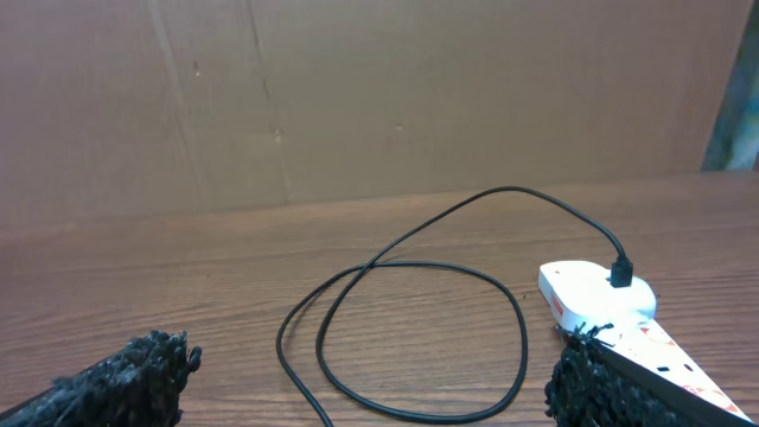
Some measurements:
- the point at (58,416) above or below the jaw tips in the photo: below
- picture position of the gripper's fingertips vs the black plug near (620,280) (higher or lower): lower
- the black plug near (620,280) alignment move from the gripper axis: right 19 centimeters, then down 10 centimeters
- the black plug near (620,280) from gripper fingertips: 27 centimeters
